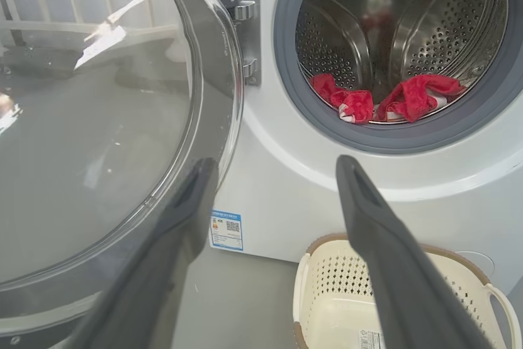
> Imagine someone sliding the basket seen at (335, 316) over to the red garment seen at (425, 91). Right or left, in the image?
Right
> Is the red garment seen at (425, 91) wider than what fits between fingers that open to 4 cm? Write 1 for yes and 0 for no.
1
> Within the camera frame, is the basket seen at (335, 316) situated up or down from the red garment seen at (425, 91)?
Down
